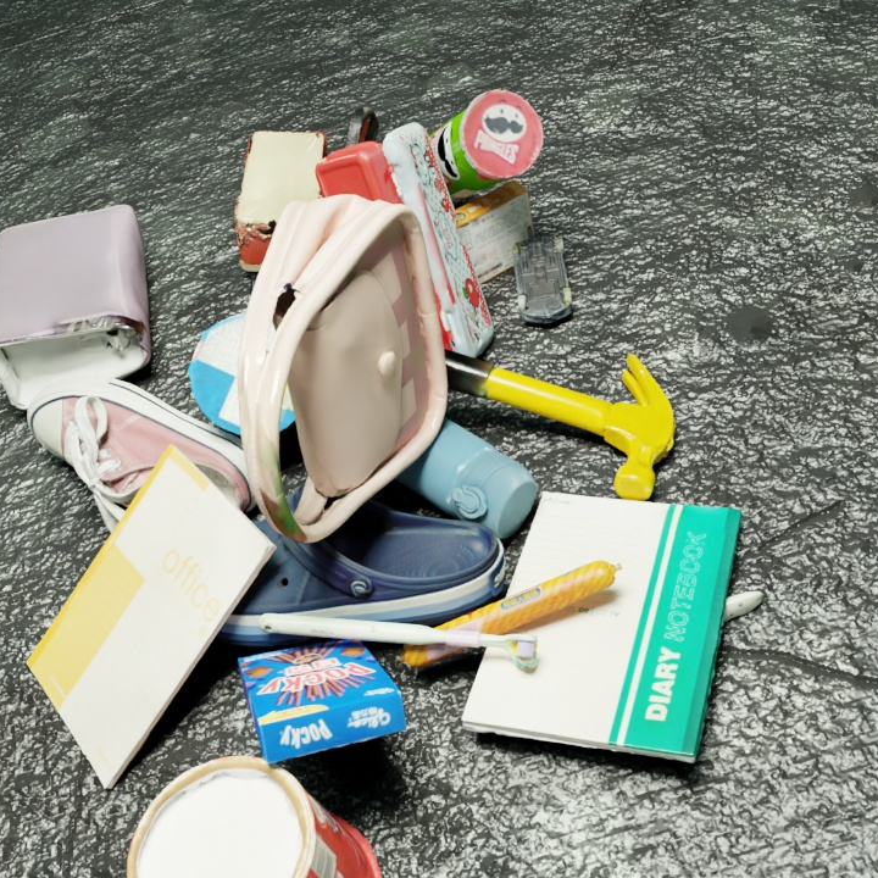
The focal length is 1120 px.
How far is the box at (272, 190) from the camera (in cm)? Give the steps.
Edge pixels: (270, 130), (252, 273)
True size across the line of sight: about 14.6 cm
Apparent size = sqrt((270 - 252)^2 + (273 - 130)^2) = 144 px
Depth = focal length * true size / apparent size = 1120 * 14.6 / 144 = 113.6 cm
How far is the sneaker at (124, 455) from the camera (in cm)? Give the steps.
Edge pixels: (46, 449), (241, 449)
True size across the line of sight: about 16.1 cm
Apparent size = 241 - 46 = 195 px
Depth = focal length * true size / apparent size = 1120 * 16.1 / 195 = 92.5 cm
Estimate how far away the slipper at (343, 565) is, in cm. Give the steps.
Edge pixels: (222, 626), (502, 587)
True size across the line of sight: about 20.1 cm
Apparent size = sqrt((502 - 222)^2 + (626 - 587)^2) = 283 px
Depth = focal length * true size / apparent size = 1120 * 20.1 / 283 = 79.5 cm
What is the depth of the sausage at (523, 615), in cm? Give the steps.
Edge pixels: (401, 658), (618, 568)
True size across the line of sight: about 15.8 cm
Apparent size = sqrt((618 - 401)^2 + (658 - 568)^2) = 235 px
Depth = focal length * true size / apparent size = 1120 * 15.8 / 235 = 75.3 cm
